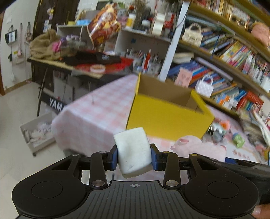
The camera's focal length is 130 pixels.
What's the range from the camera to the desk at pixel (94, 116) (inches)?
I'd say 15 inches.
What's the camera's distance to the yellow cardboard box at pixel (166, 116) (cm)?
I'd say 32 centimeters.
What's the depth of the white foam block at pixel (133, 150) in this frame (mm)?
Looks like 125 millimeters.
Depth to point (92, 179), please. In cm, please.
6 centimeters from the camera.
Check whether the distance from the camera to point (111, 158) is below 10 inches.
yep
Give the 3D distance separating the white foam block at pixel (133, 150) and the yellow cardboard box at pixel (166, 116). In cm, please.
Roughly 21 centimeters.
